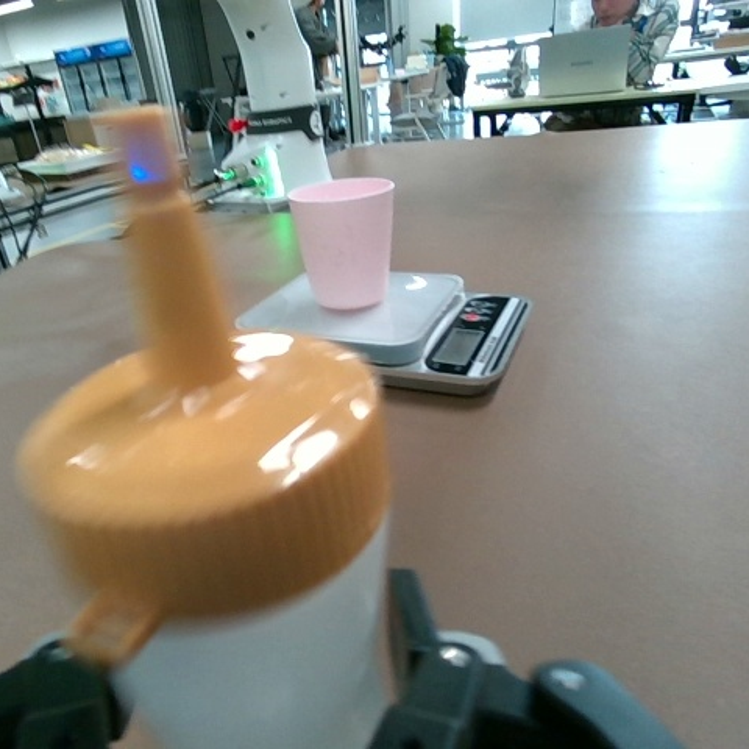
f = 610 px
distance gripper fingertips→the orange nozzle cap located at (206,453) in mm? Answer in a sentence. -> That's about 91 millimetres.
